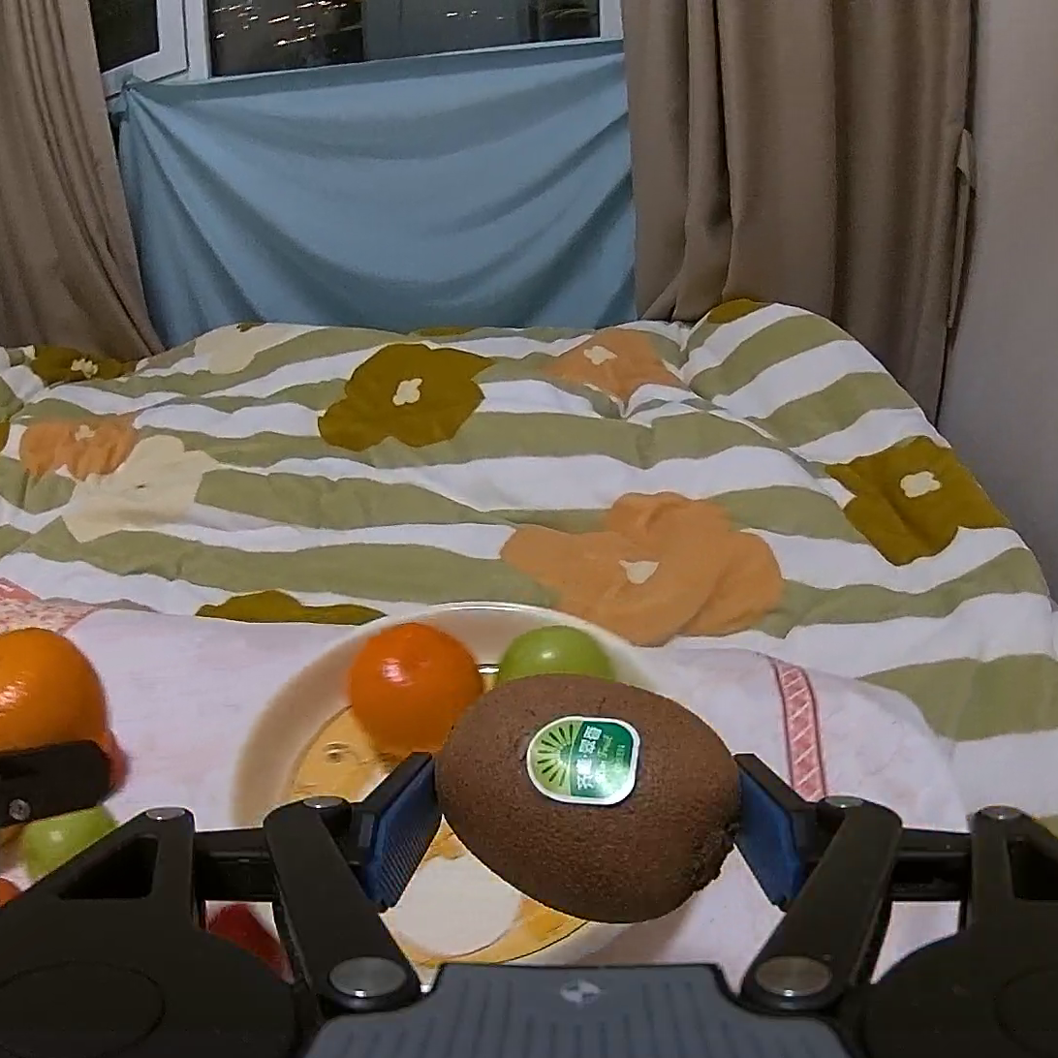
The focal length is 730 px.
[request] How far is it from the brown kiwi @ [587, 800] over to the plate @ [267, 766]? Measure in cm.
[reply] 23.6
[request] Before I pick it up, is the brown kiwi @ [587, 800] wider than 10 centimetres?
[reply] No.
[request] Which has more distance from the camera: the plate @ [267, 766] or the curtains @ [791, 166]?
[reply] curtains
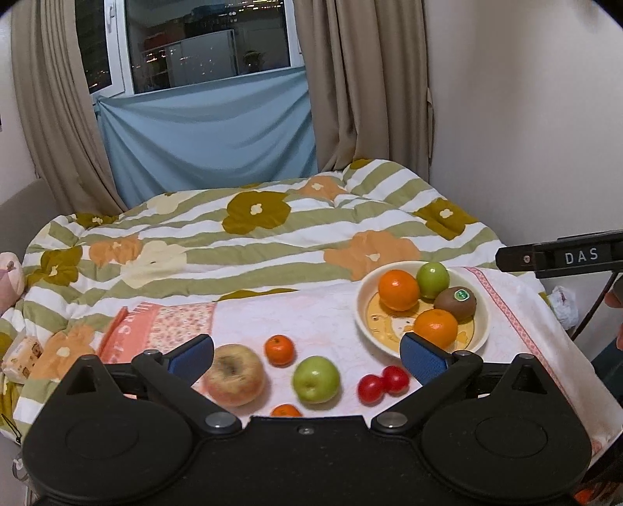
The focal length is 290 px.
[request] How far is it from the floral striped quilt @ [253, 233] over to the green apple @ [432, 280]? Measure in cm.
[reply] 68.5
[request] Which has more distance from the camera: the yellow-red apple @ [233, 375] or the cream plate @ [483, 311]?
[reply] cream plate
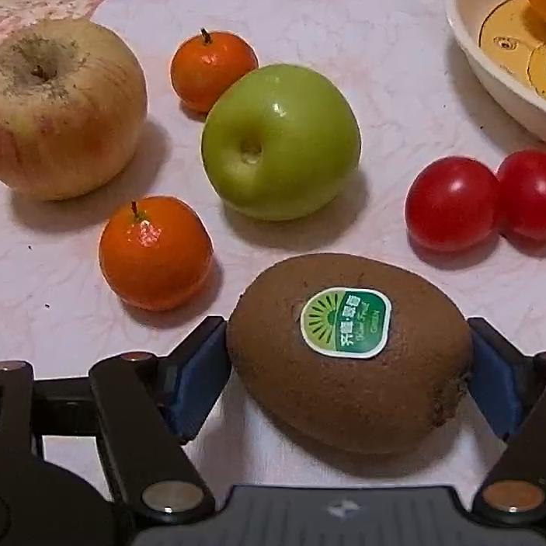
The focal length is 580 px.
[request] How far is it from the brown kiwi @ [350, 352] over to the big red-yellow apple @ [56, 109]? Measure in cm.
[reply] 13.4
[request] Which has more distance from the camera: the green apple @ [281, 140] or the brown kiwi @ [350, 352]?
[reply] green apple
